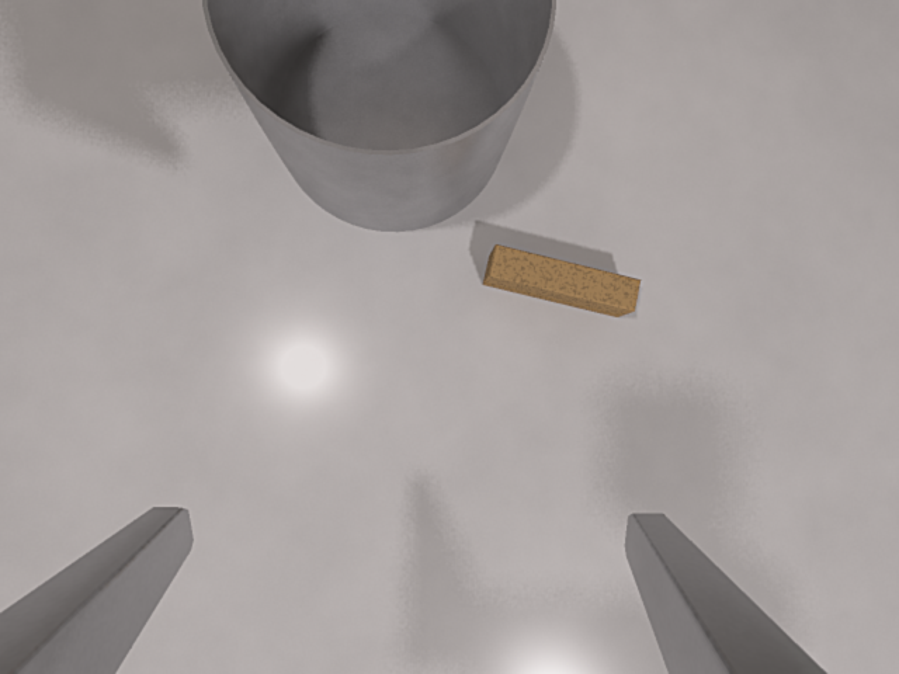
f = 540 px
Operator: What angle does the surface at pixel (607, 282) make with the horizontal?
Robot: 0°
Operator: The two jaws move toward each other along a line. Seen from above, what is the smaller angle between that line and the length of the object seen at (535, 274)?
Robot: 13°
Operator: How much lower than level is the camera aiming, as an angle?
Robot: 83°
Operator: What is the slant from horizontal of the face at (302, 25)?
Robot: 88°
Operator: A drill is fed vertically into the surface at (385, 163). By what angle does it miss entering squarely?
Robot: 90°
